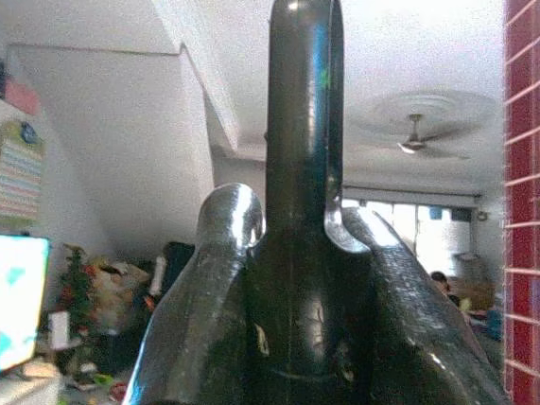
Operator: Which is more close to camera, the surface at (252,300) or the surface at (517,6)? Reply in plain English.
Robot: Of the two, the surface at (252,300) and the surface at (517,6), the one nearest the camera is the surface at (252,300).
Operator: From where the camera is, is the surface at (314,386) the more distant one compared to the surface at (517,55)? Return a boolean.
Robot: False
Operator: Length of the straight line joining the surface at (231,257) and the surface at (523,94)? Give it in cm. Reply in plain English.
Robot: The estimated distance from the surface at (523,94) to the surface at (231,257) is 51.1 centimeters.
